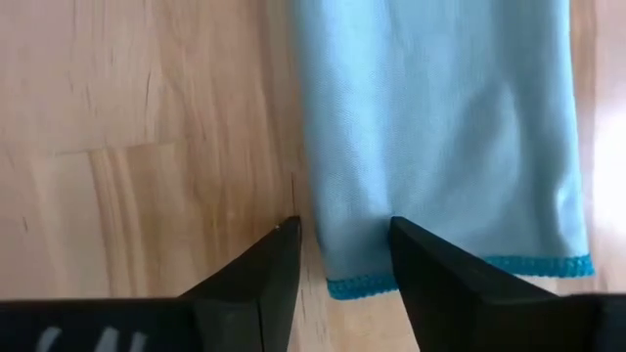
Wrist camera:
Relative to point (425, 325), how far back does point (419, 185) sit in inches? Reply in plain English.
Taking point (425, 325) as the reference, point (419, 185) is farther away by 1.2 inches.
